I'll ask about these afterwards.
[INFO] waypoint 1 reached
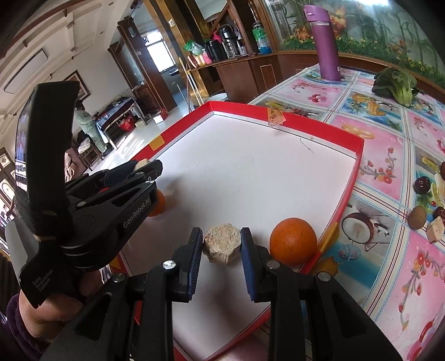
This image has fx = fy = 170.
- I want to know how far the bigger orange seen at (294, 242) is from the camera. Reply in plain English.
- I'd say 9.3 centimetres.
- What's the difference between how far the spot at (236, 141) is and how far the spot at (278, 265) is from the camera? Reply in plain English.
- Estimated 14.9 centimetres.
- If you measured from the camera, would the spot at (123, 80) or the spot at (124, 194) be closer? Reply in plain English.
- The spot at (124, 194) sits closer.
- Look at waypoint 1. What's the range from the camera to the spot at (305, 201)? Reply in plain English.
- 14.0 centimetres from the camera.
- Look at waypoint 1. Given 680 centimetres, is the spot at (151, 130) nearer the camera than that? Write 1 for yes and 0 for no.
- 1
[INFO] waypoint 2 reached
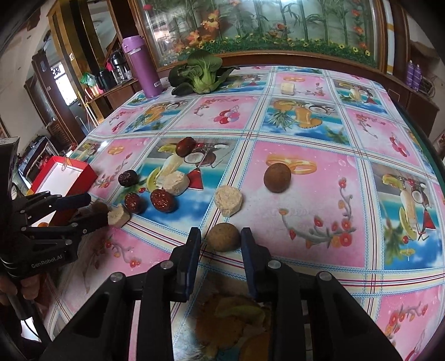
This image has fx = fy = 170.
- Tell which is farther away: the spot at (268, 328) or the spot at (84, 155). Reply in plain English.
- I'd go with the spot at (84, 155).
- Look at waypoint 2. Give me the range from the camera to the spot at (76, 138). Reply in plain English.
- 248.2 centimetres or so.
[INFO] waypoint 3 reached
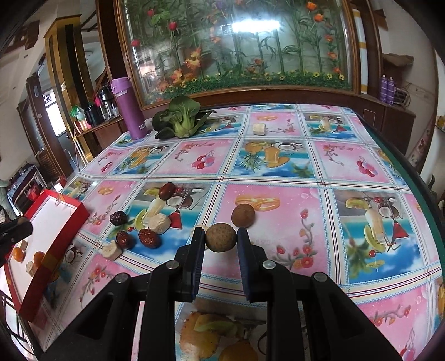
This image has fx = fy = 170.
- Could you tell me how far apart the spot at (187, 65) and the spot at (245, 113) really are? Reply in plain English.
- My estimate is 97.3 centimetres.
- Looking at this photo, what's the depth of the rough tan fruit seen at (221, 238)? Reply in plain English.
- That's 11.3 centimetres.
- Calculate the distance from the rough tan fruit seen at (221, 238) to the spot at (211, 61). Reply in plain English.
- I'd say 133.1 centimetres.
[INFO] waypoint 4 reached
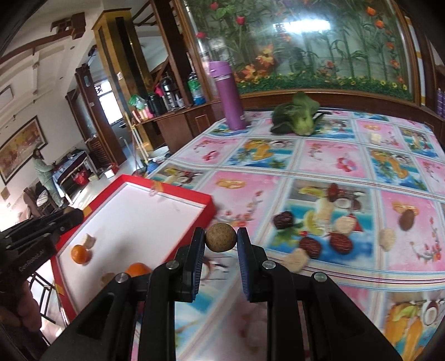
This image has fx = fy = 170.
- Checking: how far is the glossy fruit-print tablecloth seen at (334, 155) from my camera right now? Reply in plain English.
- It's roughly 26.5 centimetres from the lens.
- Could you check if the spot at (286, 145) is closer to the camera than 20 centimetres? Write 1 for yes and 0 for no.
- 0
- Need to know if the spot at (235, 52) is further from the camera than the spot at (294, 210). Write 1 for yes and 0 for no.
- 1
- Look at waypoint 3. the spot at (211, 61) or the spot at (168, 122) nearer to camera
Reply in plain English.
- The spot at (168, 122) is nearer the lens.
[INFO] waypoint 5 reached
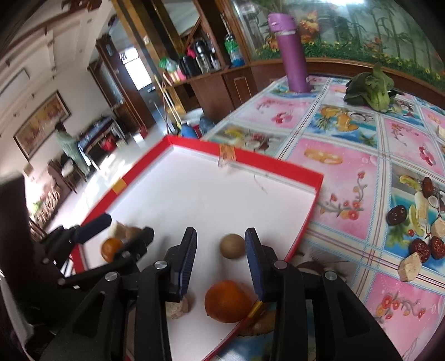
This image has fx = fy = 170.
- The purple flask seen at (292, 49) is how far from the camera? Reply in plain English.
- It's about 28.1 centimetres away.
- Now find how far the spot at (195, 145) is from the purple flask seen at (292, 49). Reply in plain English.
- About 33.7 centimetres.
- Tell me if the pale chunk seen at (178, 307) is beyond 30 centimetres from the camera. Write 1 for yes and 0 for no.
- 0
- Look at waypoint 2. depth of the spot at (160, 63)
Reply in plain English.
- 111.5 centimetres or so.
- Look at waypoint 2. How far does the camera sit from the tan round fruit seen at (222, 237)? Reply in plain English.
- Somewhere near 11.4 centimetres.
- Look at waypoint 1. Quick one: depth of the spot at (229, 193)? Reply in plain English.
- The camera is 17.1 centimetres from the spot at (229, 193).
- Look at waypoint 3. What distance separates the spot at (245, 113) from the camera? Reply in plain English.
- About 44.5 centimetres from the camera.
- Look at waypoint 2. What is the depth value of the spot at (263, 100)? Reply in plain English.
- Estimated at 26.8 centimetres.
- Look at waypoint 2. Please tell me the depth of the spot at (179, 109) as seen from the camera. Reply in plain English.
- 31.3 centimetres from the camera.
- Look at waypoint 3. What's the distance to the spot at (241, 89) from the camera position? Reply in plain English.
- I'd estimate 104.3 centimetres.
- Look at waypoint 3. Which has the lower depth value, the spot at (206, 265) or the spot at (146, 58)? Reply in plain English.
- The spot at (206, 265).
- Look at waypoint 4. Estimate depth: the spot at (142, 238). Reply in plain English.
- About 22.4 centimetres.
